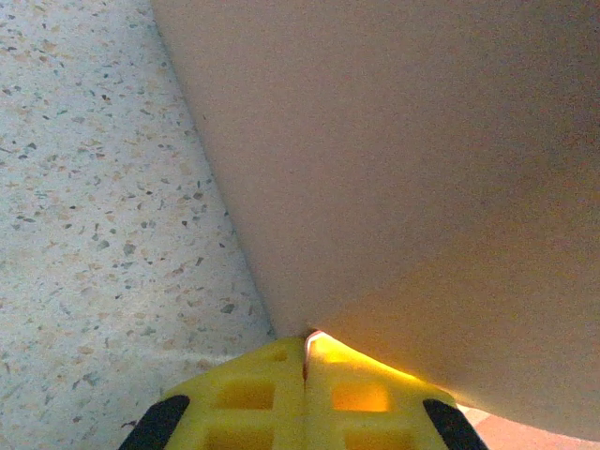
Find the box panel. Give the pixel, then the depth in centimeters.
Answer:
(402, 169), 5.5 centimeters

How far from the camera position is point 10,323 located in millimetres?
92

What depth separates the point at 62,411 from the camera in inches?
3.45

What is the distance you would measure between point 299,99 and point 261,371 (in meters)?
0.05

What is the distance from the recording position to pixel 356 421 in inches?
2.25

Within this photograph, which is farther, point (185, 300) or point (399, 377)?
point (185, 300)

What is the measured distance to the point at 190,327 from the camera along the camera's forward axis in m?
0.11

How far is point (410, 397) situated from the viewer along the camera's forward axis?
0.06 metres

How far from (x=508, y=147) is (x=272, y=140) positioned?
51mm

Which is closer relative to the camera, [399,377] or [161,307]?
[399,377]

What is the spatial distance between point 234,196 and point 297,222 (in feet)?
0.13

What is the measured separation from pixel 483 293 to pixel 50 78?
0.15 meters

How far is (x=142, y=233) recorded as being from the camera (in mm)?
114

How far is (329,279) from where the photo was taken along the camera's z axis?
74 millimetres

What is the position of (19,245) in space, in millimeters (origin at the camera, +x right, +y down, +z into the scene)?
(-78, 6, 100)

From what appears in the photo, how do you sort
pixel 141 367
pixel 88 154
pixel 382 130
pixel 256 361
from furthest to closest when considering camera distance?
pixel 88 154 → pixel 141 367 → pixel 256 361 → pixel 382 130

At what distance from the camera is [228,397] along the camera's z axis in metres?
0.07

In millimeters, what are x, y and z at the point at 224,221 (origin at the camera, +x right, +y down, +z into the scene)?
(-26, -1, 126)
